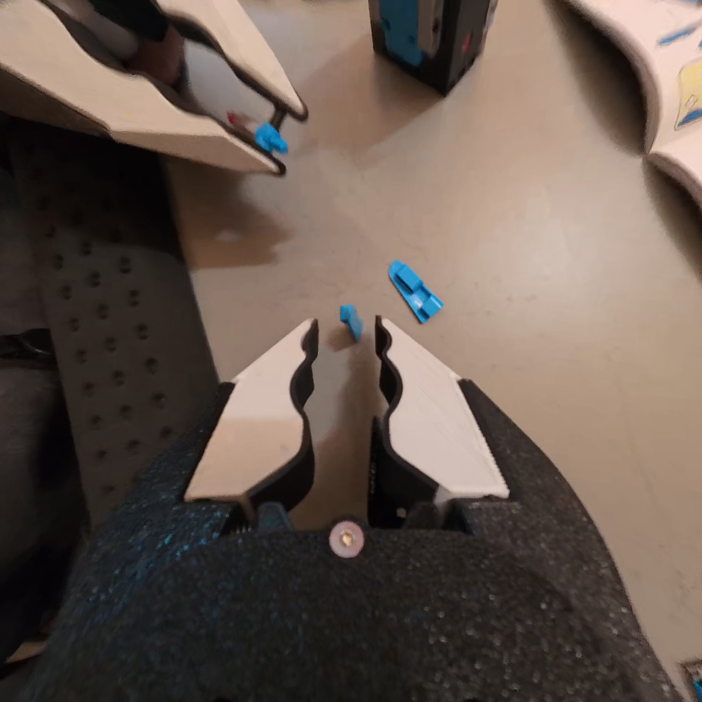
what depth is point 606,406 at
I'd say 0.148 m.
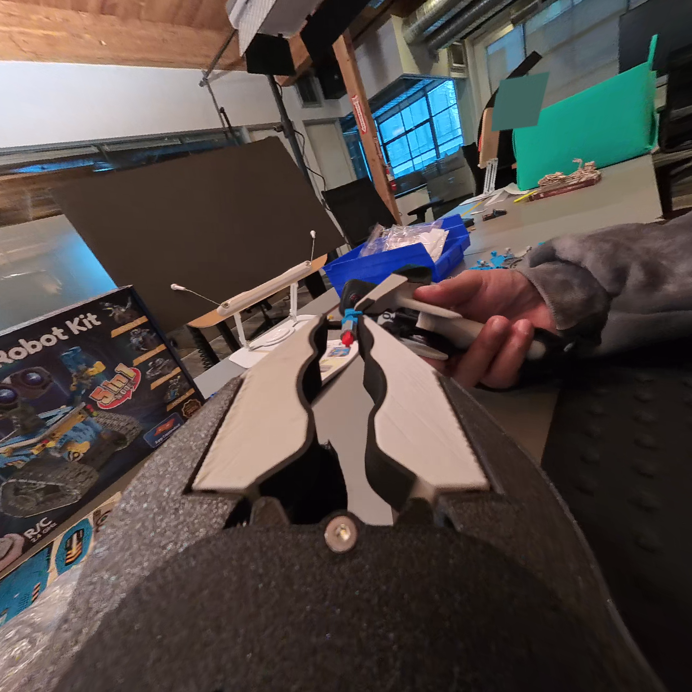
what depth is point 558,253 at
I'd say 0.255 m.
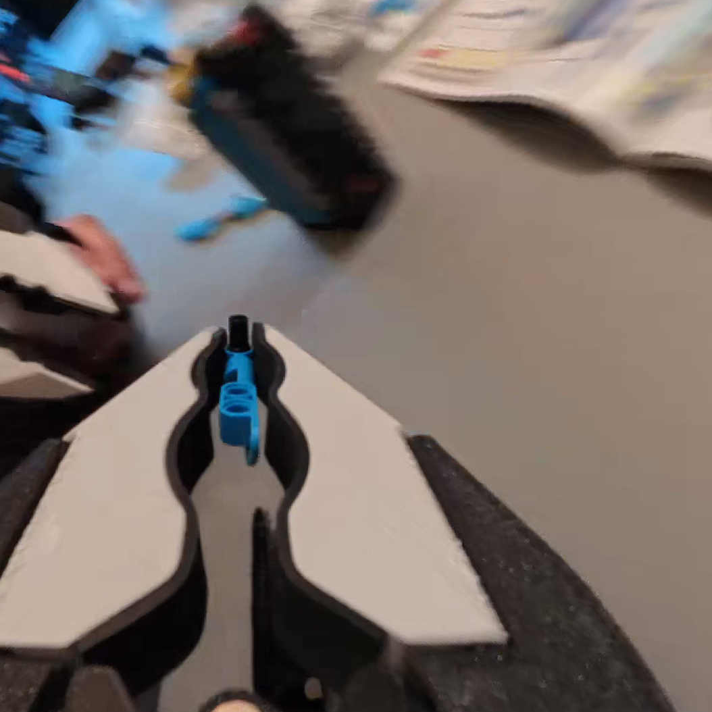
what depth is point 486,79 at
I'd say 0.275 m.
